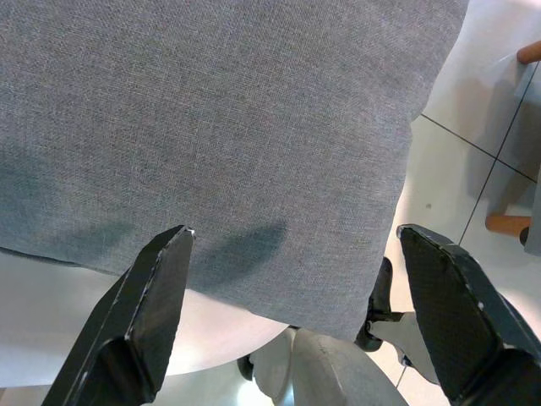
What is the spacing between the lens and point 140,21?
0.138 m

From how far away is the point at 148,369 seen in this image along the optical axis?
73 millimetres

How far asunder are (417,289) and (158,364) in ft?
0.235

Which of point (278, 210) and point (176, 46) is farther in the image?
point (278, 210)

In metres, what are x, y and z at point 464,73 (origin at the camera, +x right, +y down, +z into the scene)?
(0.424, -0.278, 0.731)

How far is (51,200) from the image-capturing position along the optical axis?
0.516ft

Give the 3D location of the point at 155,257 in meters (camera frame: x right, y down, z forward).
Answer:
(-0.028, 0.014, 0.084)

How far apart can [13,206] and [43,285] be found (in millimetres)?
62

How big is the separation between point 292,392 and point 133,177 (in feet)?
0.821

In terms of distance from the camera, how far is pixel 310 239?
179 mm

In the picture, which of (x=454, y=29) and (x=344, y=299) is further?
(x=344, y=299)

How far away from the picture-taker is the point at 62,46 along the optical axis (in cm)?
13.5

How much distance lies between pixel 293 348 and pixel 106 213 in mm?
230

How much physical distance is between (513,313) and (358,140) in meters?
0.116

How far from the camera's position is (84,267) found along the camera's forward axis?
7.72 inches

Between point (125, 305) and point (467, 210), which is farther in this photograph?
point (467, 210)

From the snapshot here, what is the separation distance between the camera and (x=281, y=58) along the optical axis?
5.93 inches

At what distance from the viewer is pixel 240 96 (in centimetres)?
15.2

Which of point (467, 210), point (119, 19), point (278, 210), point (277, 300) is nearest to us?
point (119, 19)

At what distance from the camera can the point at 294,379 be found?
300 millimetres

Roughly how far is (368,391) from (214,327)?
0.119m

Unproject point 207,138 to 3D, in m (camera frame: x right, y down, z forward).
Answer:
(-0.027, -0.028, 0.151)

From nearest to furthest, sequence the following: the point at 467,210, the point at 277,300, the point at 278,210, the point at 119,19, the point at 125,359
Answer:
the point at 125,359, the point at 119,19, the point at 278,210, the point at 277,300, the point at 467,210
